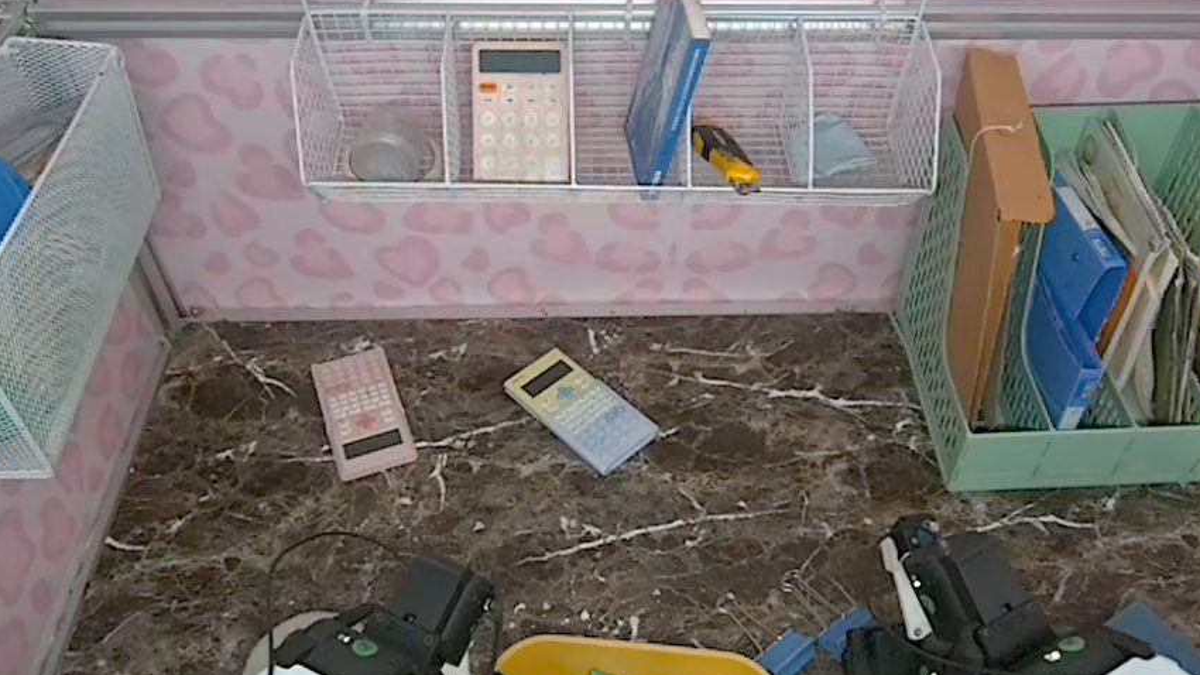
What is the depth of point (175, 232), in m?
1.185
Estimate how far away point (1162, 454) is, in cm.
104.4
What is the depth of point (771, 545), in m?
1.034
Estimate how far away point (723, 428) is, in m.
1.127
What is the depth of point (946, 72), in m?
0.992
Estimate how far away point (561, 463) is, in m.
1.098
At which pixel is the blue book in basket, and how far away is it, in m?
(667, 81), 0.893 m
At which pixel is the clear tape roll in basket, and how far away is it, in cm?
(374, 156), 98.3 cm
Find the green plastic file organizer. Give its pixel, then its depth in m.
(1152, 336), 1.005 m
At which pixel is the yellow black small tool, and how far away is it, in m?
(719, 147), 0.969 m
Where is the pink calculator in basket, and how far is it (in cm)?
(521, 117), 96.0 cm
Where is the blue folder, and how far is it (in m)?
(1076, 240), 0.987 m
